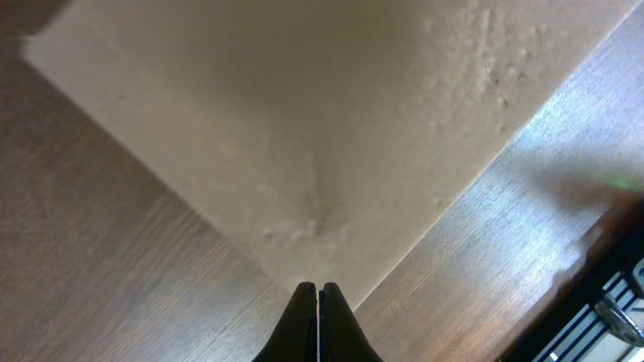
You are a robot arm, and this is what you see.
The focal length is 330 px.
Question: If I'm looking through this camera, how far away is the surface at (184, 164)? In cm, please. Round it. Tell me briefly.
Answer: Depth: 11 centimetres.

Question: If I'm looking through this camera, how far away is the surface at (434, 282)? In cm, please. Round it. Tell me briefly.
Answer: Depth: 29 centimetres.

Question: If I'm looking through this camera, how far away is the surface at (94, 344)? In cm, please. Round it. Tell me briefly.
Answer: Depth: 23 centimetres.

